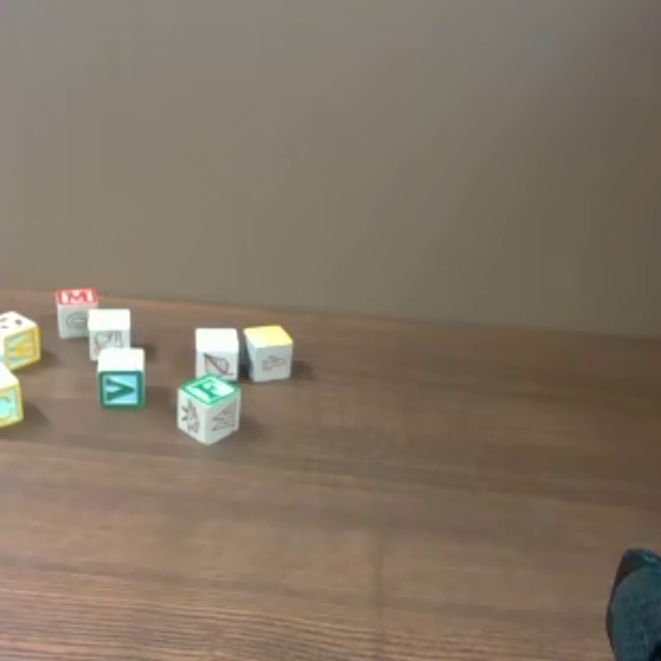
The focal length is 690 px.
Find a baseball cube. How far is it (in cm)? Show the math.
Location: (120, 361)
Opposite edges: (121, 348), (121, 406)
Apparent size = 406 - 348 = 58 px
Actual size ~ 3.9 cm
Distance from the camera = focal length * actual size / apparent size = 690 * 3.9 / 58 = 46.4 cm
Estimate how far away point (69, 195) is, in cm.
60.2
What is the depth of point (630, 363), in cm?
59.4
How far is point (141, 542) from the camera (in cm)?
35.6
